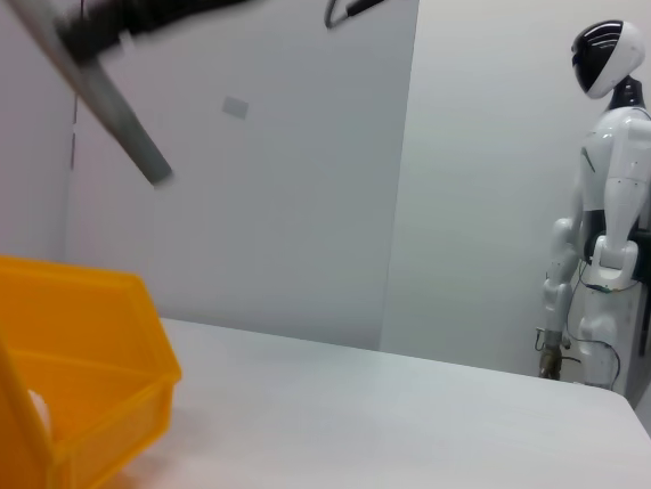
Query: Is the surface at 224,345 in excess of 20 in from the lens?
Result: Yes
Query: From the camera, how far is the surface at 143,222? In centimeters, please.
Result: 84.0 cm
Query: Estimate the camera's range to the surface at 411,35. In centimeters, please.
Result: 78.5 cm
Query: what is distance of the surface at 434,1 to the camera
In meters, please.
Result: 2.487 m
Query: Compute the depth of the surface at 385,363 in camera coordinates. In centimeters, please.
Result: 72.8 cm
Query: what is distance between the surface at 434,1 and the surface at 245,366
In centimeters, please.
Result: 211.6 cm
